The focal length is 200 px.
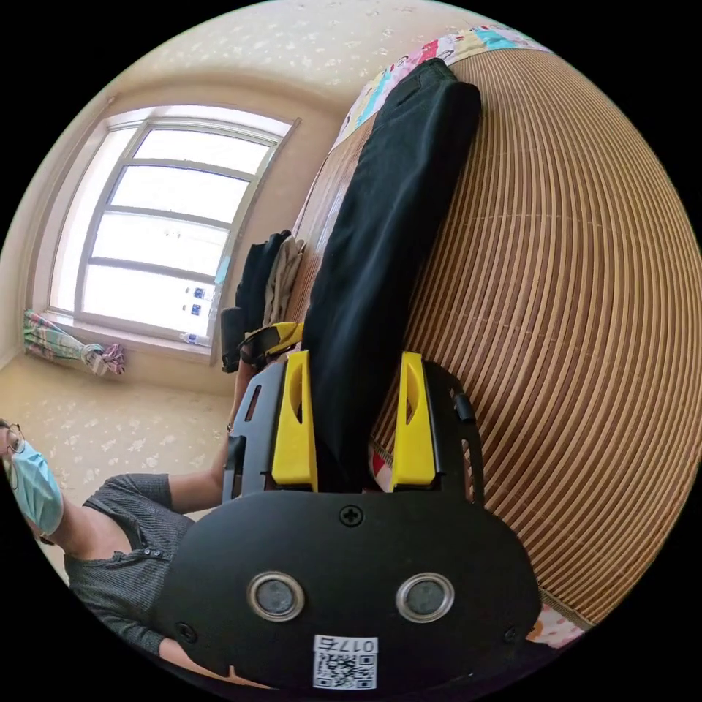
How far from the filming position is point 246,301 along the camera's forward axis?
0.688m

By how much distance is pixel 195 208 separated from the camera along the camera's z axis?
1161 millimetres

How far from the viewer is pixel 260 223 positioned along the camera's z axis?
1294 mm

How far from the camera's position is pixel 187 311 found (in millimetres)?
1426

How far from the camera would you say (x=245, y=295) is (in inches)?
26.88
